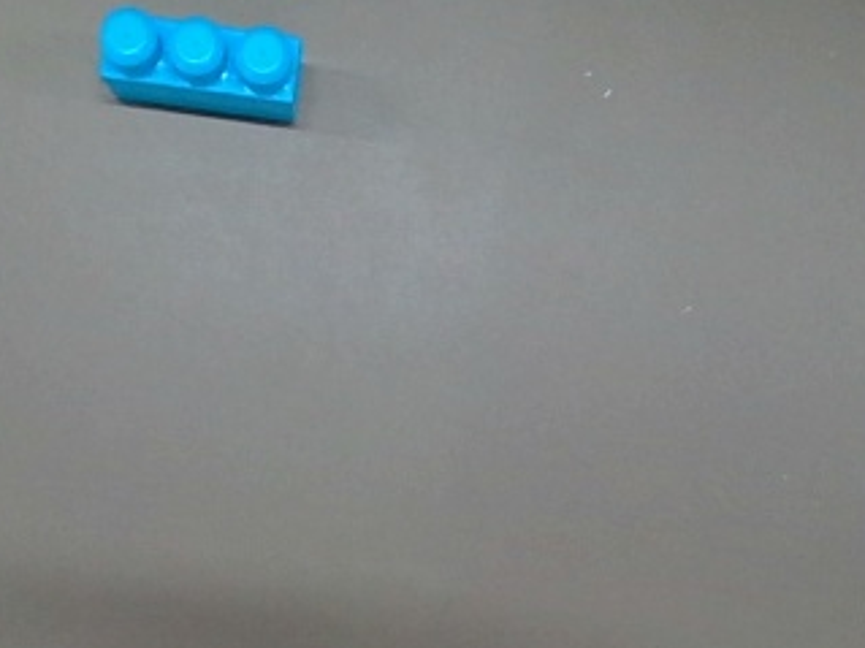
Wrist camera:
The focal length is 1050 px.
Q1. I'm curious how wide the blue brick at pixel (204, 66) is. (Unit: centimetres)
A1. Close to 4.2 cm.

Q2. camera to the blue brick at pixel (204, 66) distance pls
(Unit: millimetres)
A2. Close to 499 mm.

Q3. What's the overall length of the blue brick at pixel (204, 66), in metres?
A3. Probably 0.095 m.

